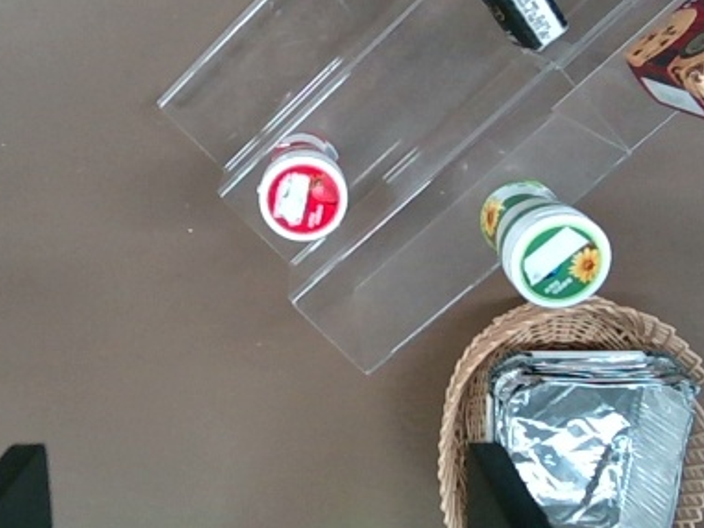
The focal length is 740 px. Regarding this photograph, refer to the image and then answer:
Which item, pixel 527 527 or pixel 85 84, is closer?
pixel 527 527

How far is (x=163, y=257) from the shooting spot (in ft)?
2.03

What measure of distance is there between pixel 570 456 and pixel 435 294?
20.4cm

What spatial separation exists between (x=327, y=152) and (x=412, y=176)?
16.1cm

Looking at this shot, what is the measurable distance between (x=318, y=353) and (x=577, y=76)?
31.5 cm

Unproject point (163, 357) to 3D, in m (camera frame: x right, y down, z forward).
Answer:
(-0.168, 0.083, 0.653)

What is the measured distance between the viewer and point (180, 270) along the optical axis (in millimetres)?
624

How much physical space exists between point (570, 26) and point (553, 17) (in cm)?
14.1

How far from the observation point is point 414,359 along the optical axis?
668 mm

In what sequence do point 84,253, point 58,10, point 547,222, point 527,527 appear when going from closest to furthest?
point 527,527, point 547,222, point 58,10, point 84,253

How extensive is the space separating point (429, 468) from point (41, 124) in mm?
460

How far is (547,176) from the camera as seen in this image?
1.592 ft

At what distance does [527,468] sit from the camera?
634 mm

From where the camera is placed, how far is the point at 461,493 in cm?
64.9

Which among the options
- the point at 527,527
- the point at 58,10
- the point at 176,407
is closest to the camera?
the point at 527,527

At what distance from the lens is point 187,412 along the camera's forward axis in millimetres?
675

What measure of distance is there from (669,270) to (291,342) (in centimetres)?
32.9

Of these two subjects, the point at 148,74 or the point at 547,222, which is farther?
the point at 148,74

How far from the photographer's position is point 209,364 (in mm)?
658

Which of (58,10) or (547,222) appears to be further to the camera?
(58,10)

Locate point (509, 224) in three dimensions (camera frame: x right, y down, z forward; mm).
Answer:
(86, -22, 407)

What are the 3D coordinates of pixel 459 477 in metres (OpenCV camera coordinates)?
(0.089, 0.178, 0.644)

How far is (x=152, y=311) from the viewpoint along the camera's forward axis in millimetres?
637
